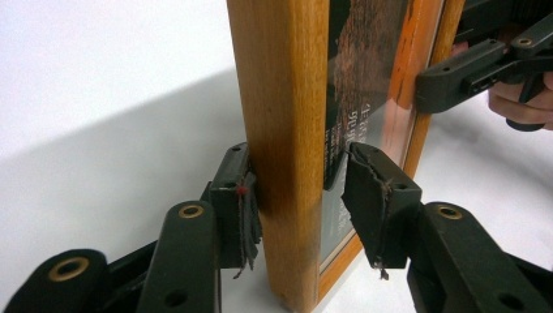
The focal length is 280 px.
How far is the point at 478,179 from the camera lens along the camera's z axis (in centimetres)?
23.2

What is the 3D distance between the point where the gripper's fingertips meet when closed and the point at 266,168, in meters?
0.035

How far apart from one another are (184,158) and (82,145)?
0.055m

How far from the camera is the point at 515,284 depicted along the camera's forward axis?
48 millimetres

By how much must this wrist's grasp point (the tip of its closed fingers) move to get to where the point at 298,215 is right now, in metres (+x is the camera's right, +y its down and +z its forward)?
(-0.003, 0.010, -0.032)

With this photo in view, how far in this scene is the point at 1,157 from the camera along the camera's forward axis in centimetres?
14.2

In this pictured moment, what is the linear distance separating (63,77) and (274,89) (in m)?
0.181

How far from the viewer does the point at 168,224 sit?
0.214 feet

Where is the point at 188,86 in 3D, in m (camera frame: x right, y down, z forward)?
(-0.064, -0.051, 0.204)

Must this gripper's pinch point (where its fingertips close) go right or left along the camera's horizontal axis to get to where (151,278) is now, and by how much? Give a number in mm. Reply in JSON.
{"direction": "left", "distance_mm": 32}

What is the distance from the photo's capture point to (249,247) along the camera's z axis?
8.2 cm

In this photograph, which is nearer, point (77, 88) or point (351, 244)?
point (351, 244)

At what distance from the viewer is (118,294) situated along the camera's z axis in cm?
6.0

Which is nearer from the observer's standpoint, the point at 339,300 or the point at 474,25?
the point at 339,300

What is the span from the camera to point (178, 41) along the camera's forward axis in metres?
0.230

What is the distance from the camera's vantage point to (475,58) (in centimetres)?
12.0

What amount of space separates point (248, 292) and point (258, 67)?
0.371ft

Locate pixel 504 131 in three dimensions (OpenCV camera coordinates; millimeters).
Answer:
(233, -26, 288)

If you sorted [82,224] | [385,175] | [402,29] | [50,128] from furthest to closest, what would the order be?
1. [50,128]
2. [82,224]
3. [402,29]
4. [385,175]

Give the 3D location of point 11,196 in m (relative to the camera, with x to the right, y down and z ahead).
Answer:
(-0.125, 0.019, 0.133)

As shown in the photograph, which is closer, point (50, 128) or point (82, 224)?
point (82, 224)

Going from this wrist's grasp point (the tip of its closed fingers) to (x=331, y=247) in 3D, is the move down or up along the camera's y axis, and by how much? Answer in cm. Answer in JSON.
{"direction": "down", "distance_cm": 3.1}

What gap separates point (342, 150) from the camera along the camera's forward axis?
93 mm

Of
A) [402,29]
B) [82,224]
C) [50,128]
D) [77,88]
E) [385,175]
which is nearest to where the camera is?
[385,175]

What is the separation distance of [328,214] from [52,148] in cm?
15.0

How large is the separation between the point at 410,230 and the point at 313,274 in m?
0.040

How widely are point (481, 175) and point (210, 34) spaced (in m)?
0.261
